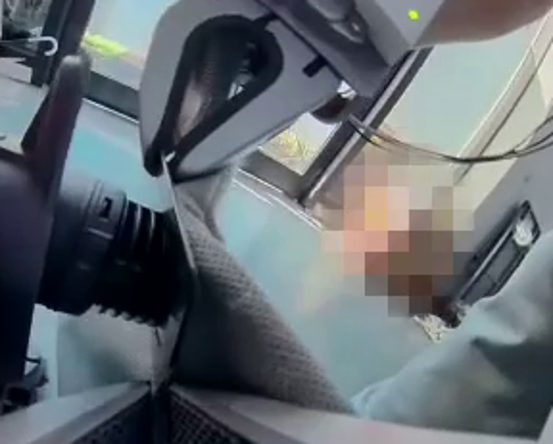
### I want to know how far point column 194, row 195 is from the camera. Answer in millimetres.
~141 mm

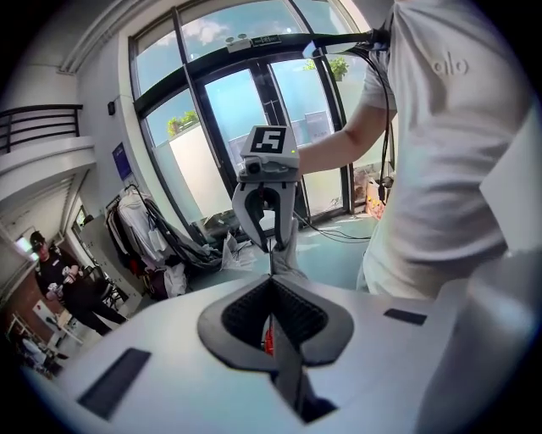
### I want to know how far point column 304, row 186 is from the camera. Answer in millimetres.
~1720 mm

